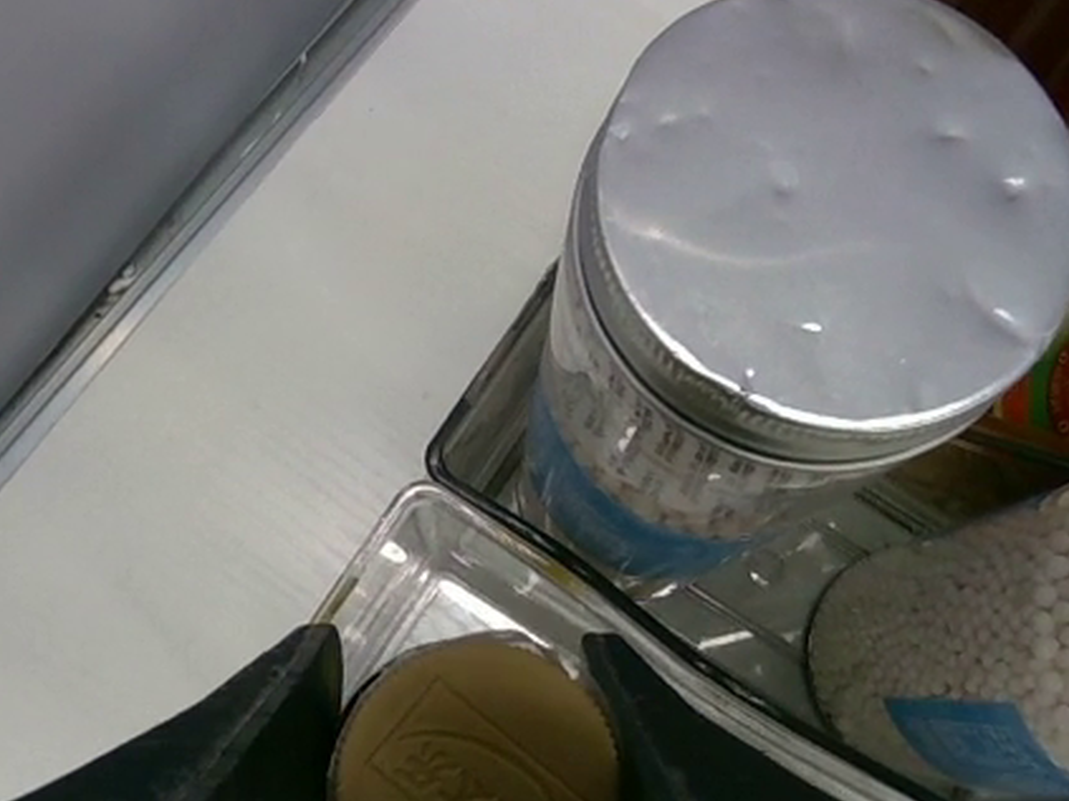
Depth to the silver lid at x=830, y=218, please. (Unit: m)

0.108m, roughly.

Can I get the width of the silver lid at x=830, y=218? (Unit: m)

Best guess: 0.054m.

